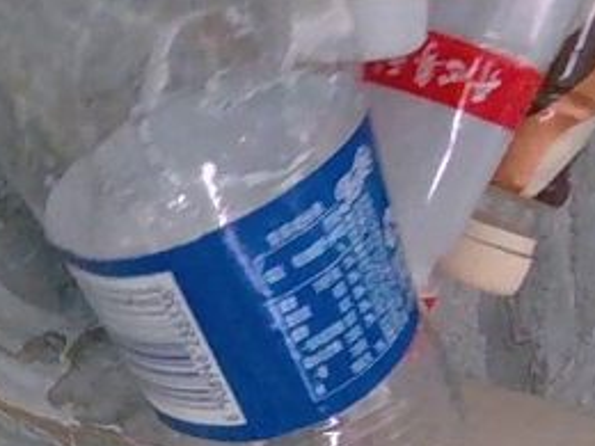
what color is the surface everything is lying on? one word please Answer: gray
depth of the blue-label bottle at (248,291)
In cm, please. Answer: 13.6 centimeters
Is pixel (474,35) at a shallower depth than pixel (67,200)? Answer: nope
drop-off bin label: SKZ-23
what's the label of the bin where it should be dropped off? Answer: the drop-off bin label is SKZ-23.
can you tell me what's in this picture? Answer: a clear plastic bottle with a blue label lies in front of another bottle with a red label, with a cream cap and something orange-brown off to the right.
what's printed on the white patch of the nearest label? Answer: a barcode
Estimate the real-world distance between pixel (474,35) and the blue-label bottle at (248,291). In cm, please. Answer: 8.7 centimeters
